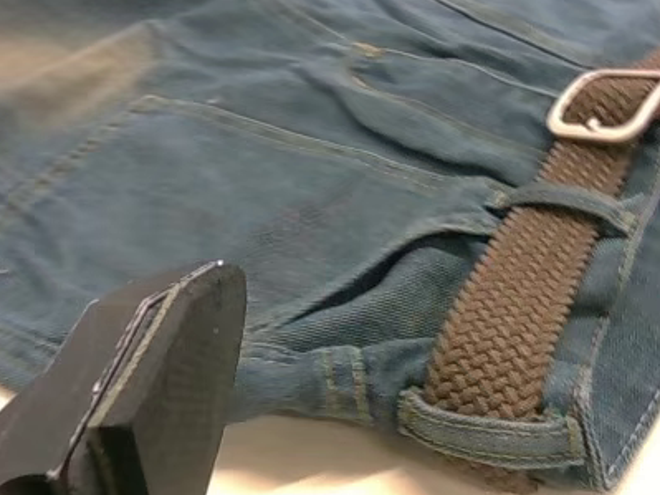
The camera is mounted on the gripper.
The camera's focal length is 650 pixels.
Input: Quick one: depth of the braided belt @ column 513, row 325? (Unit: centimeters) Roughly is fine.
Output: 19
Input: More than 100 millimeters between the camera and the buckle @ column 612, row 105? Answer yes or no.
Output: Yes
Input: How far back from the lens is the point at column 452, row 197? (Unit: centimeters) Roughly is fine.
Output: 27
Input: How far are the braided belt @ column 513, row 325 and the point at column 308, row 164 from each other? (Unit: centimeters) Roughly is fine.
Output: 13
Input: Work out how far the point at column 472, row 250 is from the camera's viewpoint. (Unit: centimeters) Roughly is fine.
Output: 23
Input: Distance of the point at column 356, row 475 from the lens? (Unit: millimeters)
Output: 188
